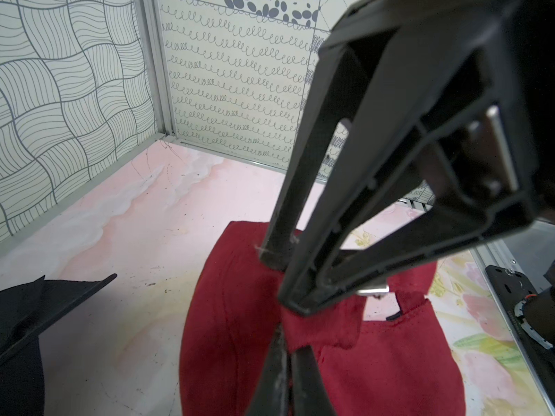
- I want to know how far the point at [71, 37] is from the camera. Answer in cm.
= 37.2
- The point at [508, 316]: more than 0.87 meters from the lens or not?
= nope
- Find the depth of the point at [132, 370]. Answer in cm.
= 25.4
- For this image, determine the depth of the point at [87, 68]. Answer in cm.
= 40.9
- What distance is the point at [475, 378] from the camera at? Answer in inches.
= 11.2
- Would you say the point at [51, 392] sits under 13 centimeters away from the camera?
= nope
